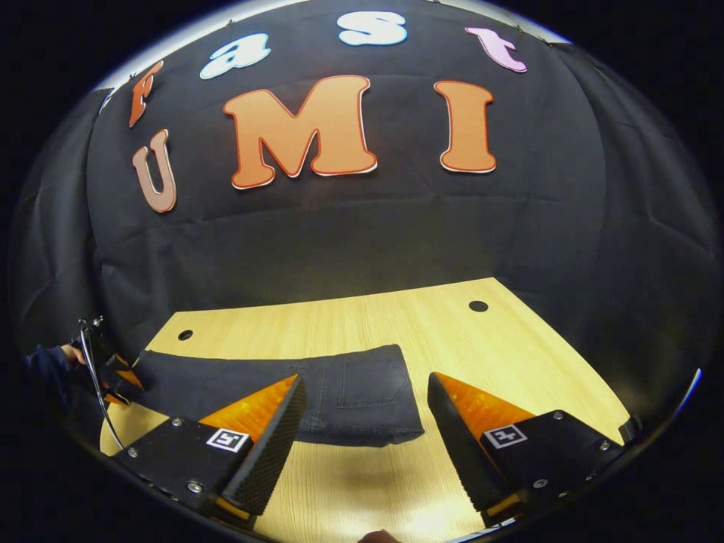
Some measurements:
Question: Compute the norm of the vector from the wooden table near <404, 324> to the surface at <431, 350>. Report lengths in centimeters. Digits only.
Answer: 10.9

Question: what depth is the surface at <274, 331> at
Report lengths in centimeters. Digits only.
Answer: 57.7

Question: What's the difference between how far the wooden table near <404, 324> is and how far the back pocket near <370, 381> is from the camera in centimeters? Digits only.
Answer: 17.5

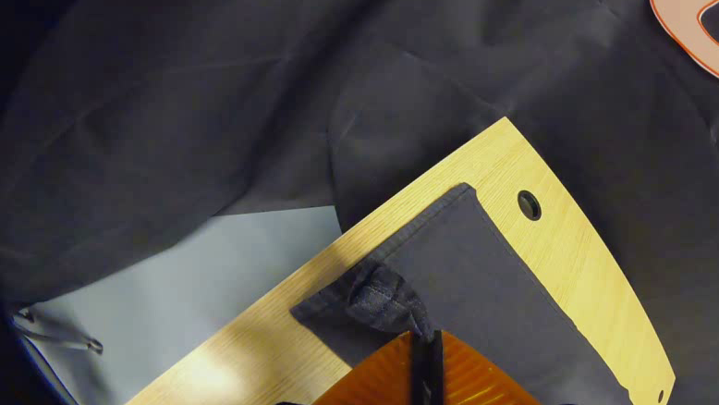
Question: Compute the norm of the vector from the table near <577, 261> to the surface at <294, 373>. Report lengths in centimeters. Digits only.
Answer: 49.9

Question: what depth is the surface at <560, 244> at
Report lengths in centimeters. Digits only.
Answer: 41.5

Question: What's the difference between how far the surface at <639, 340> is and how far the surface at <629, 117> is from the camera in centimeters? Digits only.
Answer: 5.6

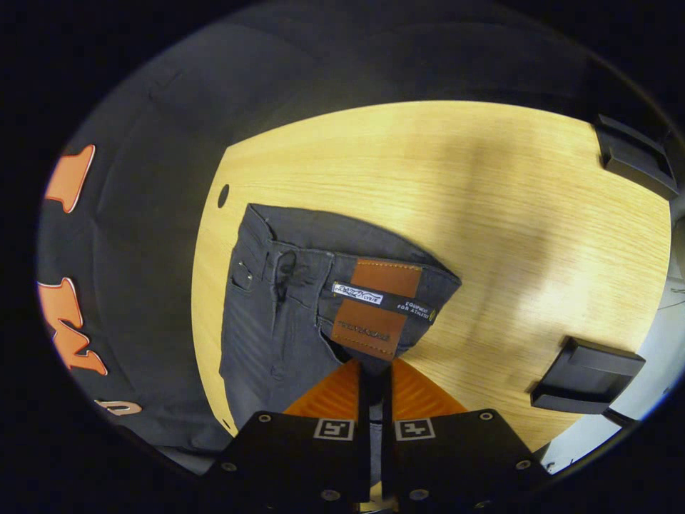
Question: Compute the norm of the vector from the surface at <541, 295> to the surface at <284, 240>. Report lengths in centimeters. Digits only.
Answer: 25.3

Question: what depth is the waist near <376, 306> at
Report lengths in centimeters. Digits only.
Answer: 13.0

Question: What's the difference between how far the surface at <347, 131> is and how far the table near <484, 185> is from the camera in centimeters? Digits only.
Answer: 8.9

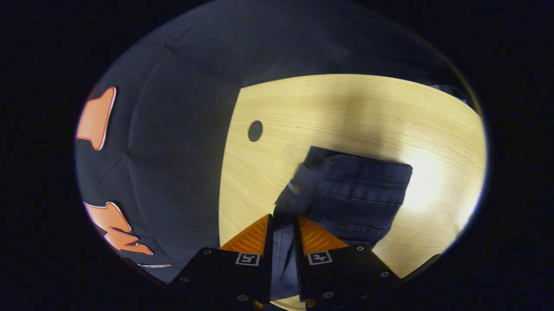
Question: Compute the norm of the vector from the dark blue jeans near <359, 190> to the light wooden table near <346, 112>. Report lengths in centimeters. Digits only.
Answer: 13.1

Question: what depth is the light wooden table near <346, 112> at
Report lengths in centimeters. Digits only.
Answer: 18.4

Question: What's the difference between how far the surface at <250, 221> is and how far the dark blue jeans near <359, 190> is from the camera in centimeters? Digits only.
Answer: 17.8

